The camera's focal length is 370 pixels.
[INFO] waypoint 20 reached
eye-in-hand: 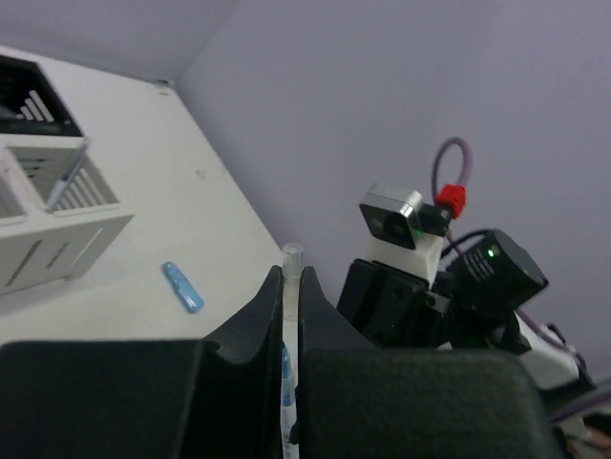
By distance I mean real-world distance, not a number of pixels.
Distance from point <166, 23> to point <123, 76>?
155 mm
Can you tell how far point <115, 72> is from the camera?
792 mm
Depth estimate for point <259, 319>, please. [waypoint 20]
94 mm
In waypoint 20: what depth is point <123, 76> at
817 mm
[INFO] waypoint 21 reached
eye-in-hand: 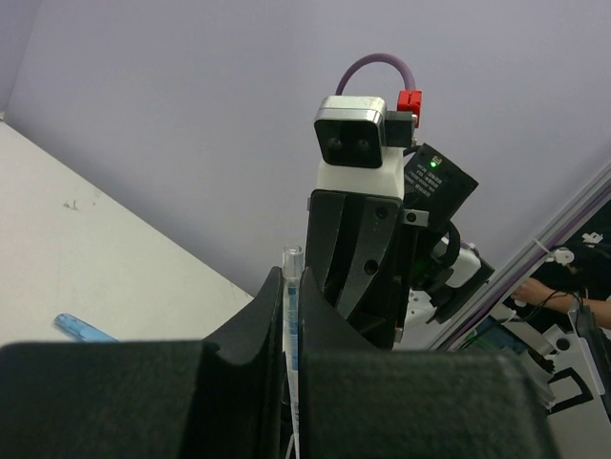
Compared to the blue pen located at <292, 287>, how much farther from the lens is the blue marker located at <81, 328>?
363 mm
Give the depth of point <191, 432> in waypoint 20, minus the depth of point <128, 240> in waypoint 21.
-657 mm
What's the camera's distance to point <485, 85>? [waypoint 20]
652 mm
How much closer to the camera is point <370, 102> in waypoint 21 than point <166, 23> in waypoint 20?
541 mm
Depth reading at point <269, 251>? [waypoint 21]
788 mm
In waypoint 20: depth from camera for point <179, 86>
933 mm
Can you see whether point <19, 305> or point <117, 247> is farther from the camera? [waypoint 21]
point <117, 247>
